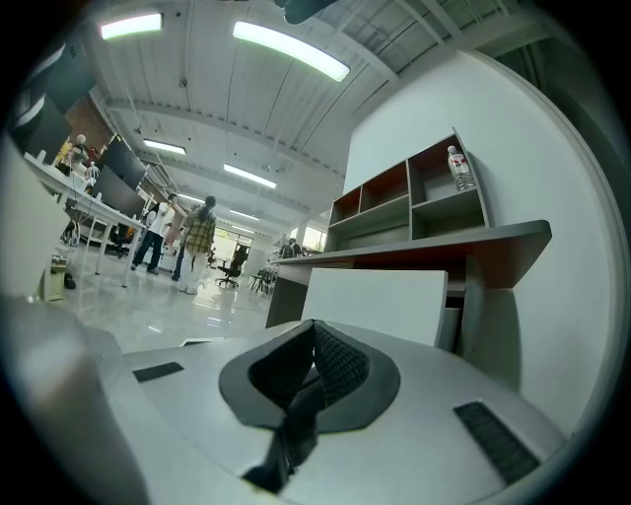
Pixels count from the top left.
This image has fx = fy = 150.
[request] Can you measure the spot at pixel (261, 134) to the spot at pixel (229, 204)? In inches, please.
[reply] That's roughly 118.9 inches.
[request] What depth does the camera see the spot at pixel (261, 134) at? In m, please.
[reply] Around 2.272 metres.
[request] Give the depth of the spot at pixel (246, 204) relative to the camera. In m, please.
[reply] Close to 4.678 metres.
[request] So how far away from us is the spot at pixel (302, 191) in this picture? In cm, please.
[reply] Roughly 390.7 centimetres.
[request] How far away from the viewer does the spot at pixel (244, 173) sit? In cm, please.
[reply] 285.5 centimetres from the camera.
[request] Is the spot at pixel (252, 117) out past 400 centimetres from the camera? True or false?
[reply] false
